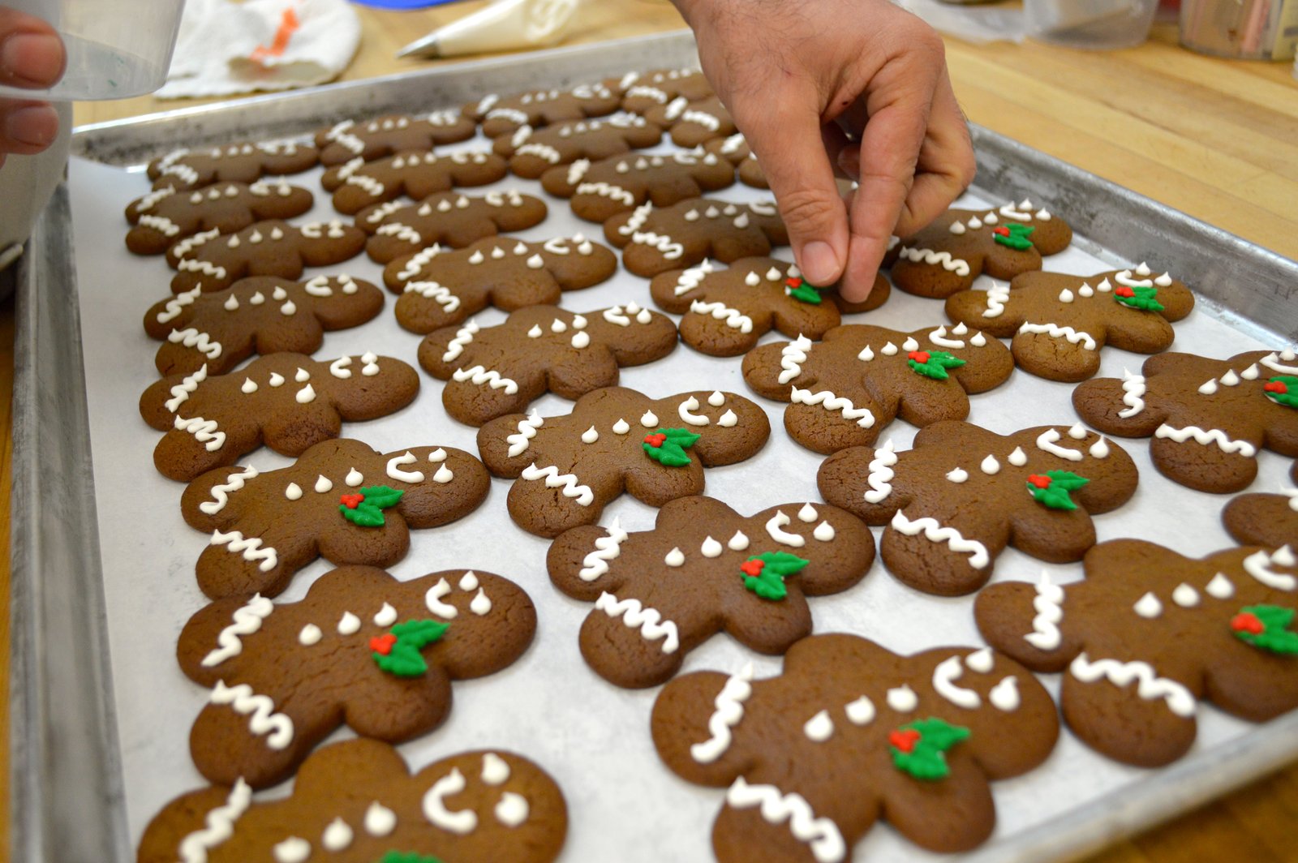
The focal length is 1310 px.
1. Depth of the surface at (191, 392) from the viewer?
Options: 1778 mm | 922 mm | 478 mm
478 mm
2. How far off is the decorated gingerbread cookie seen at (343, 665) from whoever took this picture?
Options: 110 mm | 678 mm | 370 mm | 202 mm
370 mm
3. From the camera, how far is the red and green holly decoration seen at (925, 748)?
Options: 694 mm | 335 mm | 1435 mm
335 mm
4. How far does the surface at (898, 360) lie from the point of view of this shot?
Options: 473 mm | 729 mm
473 mm
